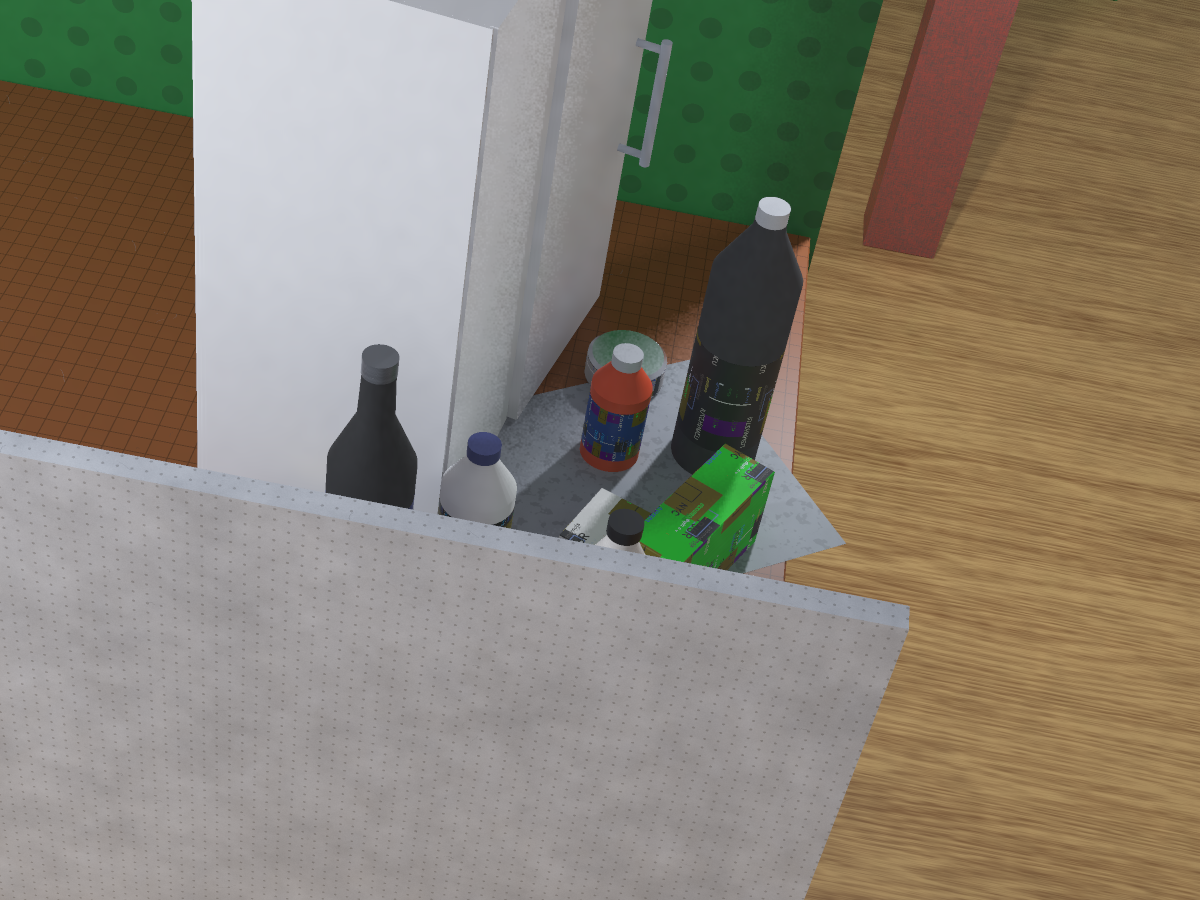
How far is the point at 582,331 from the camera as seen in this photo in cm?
198.4

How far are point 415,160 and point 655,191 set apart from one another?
78.4 centimetres

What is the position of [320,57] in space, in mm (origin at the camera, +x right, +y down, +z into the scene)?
(-215, -302, 1392)

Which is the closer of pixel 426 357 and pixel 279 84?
pixel 279 84

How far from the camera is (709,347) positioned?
1740mm

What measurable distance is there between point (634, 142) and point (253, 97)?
2.540ft

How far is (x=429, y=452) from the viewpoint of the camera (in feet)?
5.343

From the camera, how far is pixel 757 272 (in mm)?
1675

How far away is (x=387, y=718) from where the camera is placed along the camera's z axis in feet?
4.108

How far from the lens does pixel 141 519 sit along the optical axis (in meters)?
1.150

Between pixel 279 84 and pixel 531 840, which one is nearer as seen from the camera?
pixel 531 840

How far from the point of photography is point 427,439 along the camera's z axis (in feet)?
5.312

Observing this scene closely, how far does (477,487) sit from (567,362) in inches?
15.09

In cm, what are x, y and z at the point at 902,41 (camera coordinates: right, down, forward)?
(63.8, -86.1, 381.7)

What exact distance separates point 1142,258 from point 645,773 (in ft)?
7.803

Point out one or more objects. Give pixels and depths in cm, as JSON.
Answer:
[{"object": "bottle", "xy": [739, 341], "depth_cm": 171.5}]

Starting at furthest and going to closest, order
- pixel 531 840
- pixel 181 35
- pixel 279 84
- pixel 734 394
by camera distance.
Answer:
1. pixel 181 35
2. pixel 734 394
3. pixel 279 84
4. pixel 531 840

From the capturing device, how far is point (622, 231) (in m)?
2.131
